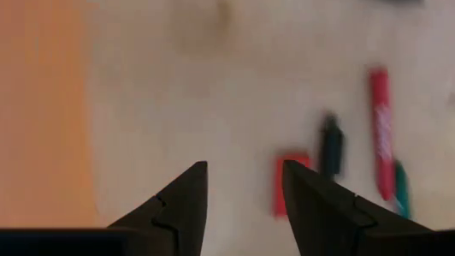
**Question:** Find the left/right offset of the red crayon at pixel (381, 131) relative to the tips of the gripper. Measure in centimeters. Reply in plain English.
**Answer:** 8.2 cm to the right to line up with the red crayon at pixel (381, 131).

**Question:** how far is the dark crayon at pixel (332, 143) off the gripper centerline, left or right (centimeters)? Tell me briefly.
**Answer:** Estimate: 5.3 cm to the right.

**Question:** How far in front of the tool tip does the dark crayon at pixel (332, 143) sit along the approach axis, ignoring sideways offset (centimeters)? Tell me briefly.
**Answer:** About 4.5 cm along the axis.

**Question:** Tell me the distance between the camera and the red crayon at pixel (381, 131). Measure in centimeters. Tell me briefly.
**Answer:** Around 15.7 cm.

